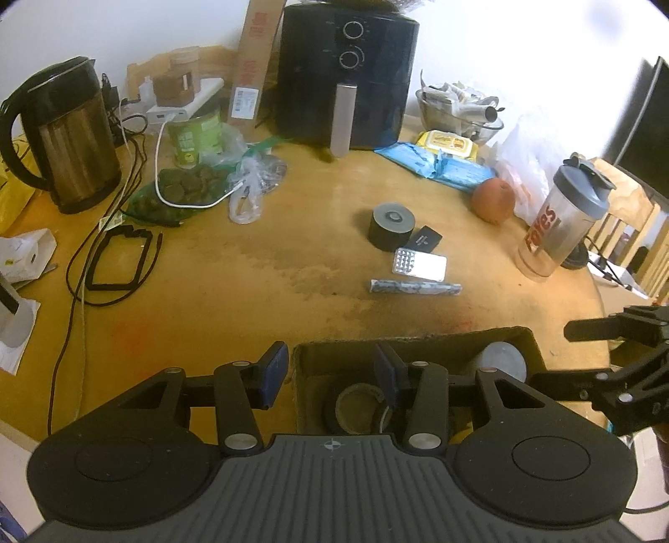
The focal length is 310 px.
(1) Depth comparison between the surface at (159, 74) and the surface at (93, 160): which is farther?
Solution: The surface at (93, 160).
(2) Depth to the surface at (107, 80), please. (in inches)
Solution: 21.1 inches.
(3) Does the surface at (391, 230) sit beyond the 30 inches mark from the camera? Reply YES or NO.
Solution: NO.
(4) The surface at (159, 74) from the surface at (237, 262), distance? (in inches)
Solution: 12.2 inches.
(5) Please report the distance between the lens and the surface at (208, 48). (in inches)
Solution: 25.3 inches.
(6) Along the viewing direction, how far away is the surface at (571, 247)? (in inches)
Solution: 13.7 inches.
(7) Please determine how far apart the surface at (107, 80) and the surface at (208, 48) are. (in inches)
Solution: 11.7 inches.
